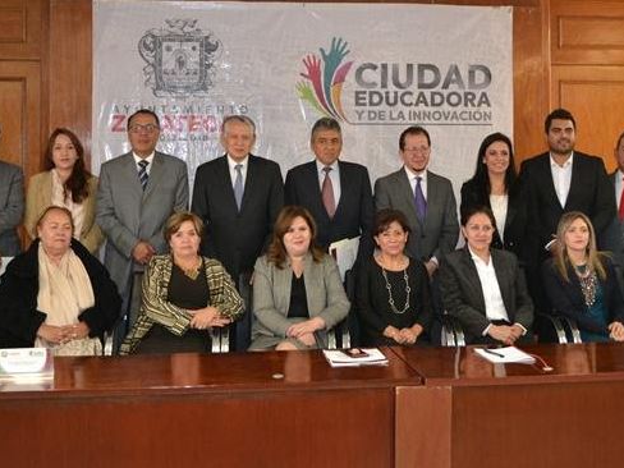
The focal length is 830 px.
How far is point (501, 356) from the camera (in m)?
2.723
